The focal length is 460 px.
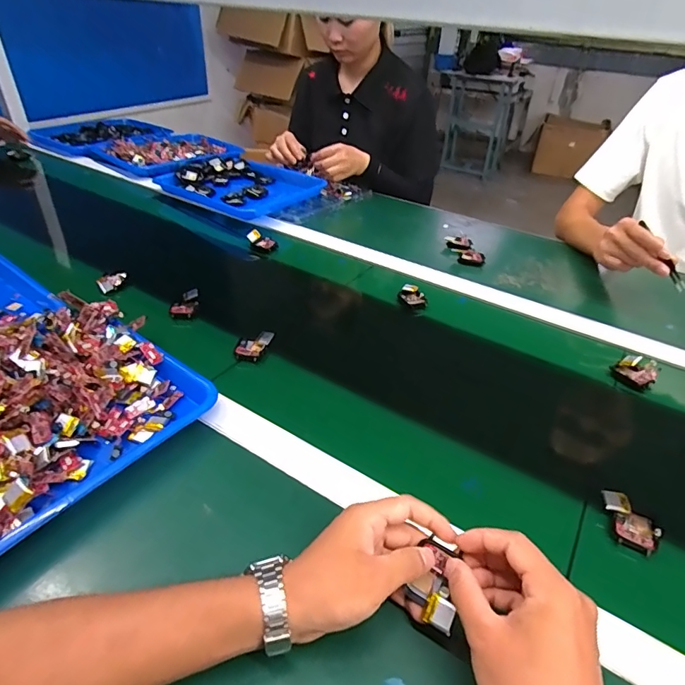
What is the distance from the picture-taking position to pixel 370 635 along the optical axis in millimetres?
334

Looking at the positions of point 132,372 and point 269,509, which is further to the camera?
point 132,372

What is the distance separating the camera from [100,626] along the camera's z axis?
27.3 cm

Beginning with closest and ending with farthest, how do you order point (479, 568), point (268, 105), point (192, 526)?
point (479, 568) → point (192, 526) → point (268, 105)

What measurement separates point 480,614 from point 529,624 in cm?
3.1

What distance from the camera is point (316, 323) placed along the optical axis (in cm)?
138.2

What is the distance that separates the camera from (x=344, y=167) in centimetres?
98.3

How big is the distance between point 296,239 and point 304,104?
0.554m

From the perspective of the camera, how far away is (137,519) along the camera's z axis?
0.400m

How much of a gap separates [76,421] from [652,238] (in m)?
0.766

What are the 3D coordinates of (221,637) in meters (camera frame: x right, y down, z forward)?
(-0.075, 0.183, 0.284)

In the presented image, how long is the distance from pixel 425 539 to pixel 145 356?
1.160 feet

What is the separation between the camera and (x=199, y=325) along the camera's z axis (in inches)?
26.29

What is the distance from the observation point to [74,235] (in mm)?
1375

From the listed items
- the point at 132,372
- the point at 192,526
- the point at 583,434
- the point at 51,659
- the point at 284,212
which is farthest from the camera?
the point at 583,434

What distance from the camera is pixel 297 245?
0.833 m

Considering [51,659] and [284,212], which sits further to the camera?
[284,212]

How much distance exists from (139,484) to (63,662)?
0.580 ft

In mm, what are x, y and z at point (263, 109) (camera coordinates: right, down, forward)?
(-375, -1102, 2158)

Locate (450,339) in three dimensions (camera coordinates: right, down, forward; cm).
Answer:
(19.2, -0.6, 81.6)

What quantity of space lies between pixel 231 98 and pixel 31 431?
2.161m

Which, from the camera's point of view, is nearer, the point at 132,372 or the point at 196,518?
the point at 196,518

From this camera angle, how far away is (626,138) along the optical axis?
859 mm
